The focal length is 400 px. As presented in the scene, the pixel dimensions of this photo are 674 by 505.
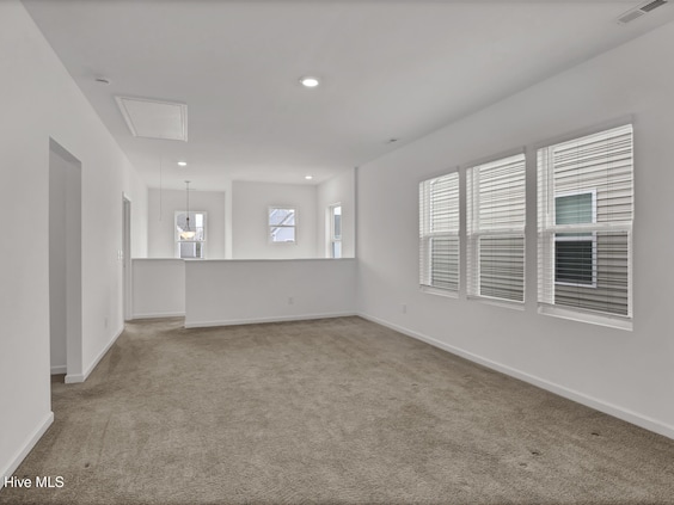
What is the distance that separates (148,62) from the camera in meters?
2.95

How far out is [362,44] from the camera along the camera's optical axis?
107 inches

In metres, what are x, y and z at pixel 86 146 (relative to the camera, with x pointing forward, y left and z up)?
(3.72, 2.30, 0.98)

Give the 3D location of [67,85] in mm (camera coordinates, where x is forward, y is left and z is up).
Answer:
(3112, 2064, 1282)

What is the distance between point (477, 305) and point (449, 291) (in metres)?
0.54

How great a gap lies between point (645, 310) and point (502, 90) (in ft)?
6.81

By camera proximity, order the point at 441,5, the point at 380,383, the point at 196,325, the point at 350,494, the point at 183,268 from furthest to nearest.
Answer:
the point at 183,268 > the point at 196,325 > the point at 380,383 > the point at 441,5 > the point at 350,494

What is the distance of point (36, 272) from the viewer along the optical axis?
2.49 m

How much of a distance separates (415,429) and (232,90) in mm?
3031

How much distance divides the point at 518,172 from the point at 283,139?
9.21 feet

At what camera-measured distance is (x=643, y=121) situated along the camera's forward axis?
8.60 ft

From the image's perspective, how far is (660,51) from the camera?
253 cm

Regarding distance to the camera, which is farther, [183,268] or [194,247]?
[194,247]

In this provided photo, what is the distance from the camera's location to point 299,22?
2.45 meters

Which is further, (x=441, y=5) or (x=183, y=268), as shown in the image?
(x=183, y=268)

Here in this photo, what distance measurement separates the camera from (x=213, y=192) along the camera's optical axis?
9.63m

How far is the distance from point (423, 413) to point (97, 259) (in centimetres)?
352

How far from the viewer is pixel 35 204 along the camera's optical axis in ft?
8.05

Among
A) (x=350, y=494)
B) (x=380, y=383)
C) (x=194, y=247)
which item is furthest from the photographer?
(x=194, y=247)

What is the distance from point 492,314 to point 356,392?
5.16 feet

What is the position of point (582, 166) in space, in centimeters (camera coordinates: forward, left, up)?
(307, -187, 66)

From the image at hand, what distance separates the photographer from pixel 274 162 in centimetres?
656
